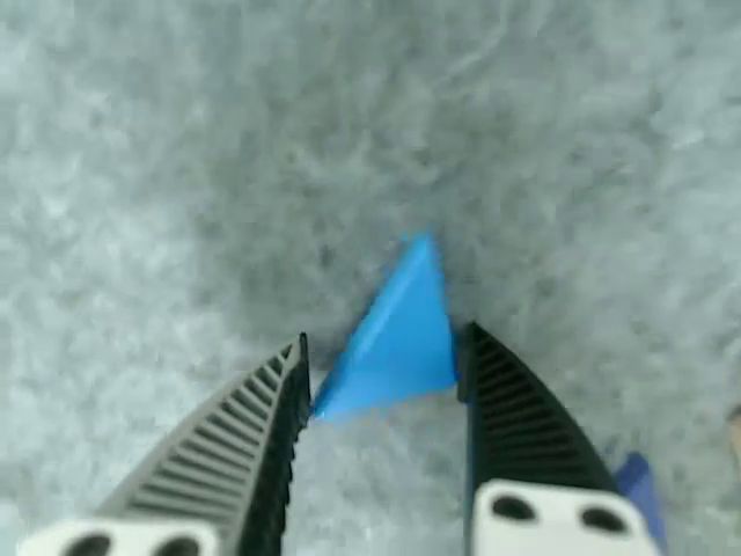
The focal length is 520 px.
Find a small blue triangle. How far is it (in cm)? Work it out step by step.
Location: (397, 358)
Edges: (363, 319), (455, 378)
Apparent span = sqrt((455 - 363)^2 + (378 - 319)^2) = 109 px
Actual span: about 2.5 cm
Distance = focal length * actual span / apparent span = 520 * 2.5 / 109 = 11.9 cm
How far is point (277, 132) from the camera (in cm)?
9.9
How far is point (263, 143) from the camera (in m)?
0.100
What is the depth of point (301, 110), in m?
0.098
